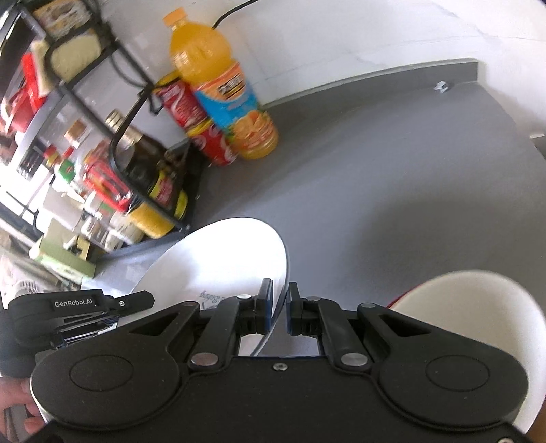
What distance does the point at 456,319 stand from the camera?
142 millimetres

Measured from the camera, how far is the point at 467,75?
317 mm

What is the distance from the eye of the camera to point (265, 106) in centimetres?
41.5

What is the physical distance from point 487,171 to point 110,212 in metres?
0.602

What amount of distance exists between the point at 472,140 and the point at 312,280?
30.8cm

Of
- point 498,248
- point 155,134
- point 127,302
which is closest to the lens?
point 127,302

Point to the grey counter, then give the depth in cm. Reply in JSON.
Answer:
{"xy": [392, 187], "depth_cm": 29.7}

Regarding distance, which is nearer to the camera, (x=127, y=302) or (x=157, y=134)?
(x=127, y=302)

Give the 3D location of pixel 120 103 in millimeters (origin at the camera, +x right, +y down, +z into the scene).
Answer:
(-298, -224, 358)

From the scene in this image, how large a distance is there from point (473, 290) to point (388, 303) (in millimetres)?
111

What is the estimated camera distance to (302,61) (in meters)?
0.349

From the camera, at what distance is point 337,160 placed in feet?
1.159

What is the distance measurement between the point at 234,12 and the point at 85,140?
0.279 meters

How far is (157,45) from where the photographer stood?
28.9 centimetres

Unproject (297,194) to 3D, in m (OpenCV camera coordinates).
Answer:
(0.022, -0.042, 0.350)

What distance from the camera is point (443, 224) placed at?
0.247 meters

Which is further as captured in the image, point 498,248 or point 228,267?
point 498,248

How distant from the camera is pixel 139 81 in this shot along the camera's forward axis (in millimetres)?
329
